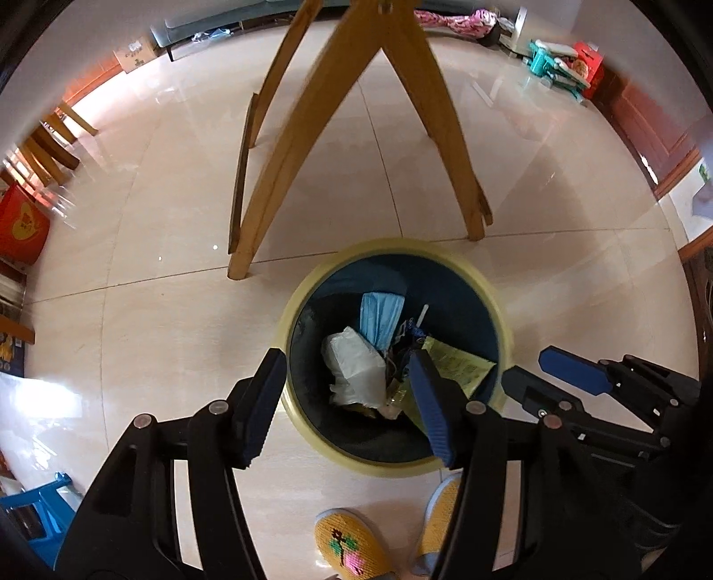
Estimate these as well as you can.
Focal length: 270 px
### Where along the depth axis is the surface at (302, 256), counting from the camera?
417 millimetres

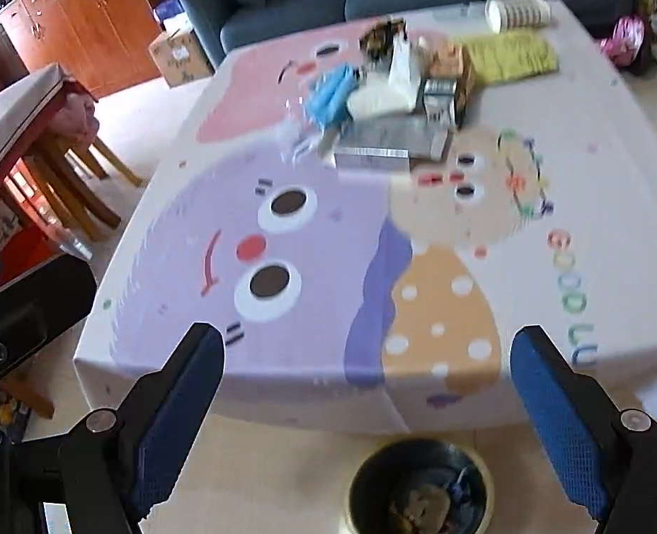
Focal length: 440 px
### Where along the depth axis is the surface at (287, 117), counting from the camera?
594 millimetres

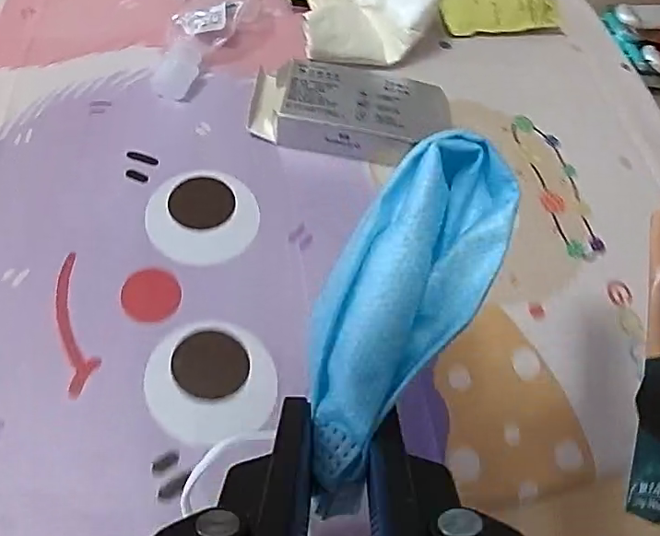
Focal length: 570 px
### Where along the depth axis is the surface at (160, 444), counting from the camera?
271 millimetres

